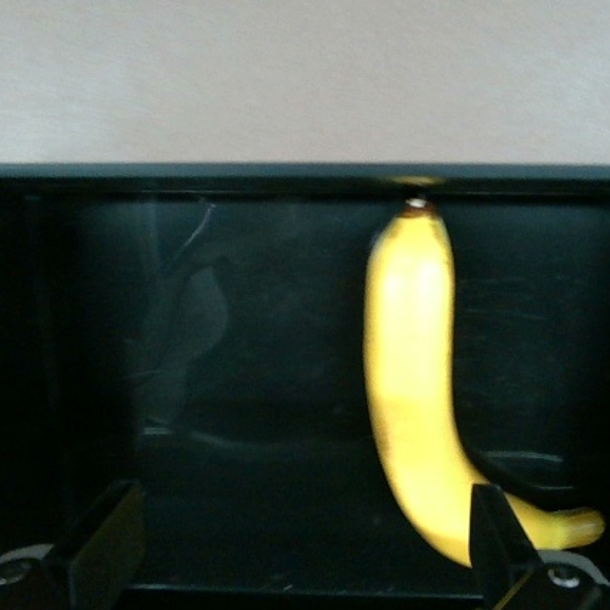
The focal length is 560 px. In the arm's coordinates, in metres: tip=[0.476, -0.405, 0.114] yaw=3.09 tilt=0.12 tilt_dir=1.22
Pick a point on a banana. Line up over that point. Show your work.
Banana: pixel (430, 473)
Spot straight below the gripper: (328, 381)
Error right in the picture: about 0.045 m
Error up in the picture: about -0.027 m
Picture right, in the arm's axes = (cos(yaw), sin(yaw)) = (cos(3.09), sin(3.09)) = (-0.999, 0.052)
Picture up, in the arm's axes = (-sin(yaw), cos(yaw)) = (-0.052, -0.999)
Move = error right * picture right + error up * picture up = 0.045 * (-0.999, 0.052) + (-0.027) * (-0.052, -0.999) = (-0.044, 0.029) m
New position = tip + move = (0.476, -0.405) + (-0.044, 0.029) = (0.432, -0.376) m
Length of the move = sqrt((-0.044)^2 + 0.029^2) = 0.053 m
Lined up before moving (within 0.02 m)? 0.053 >= 0.02, so no
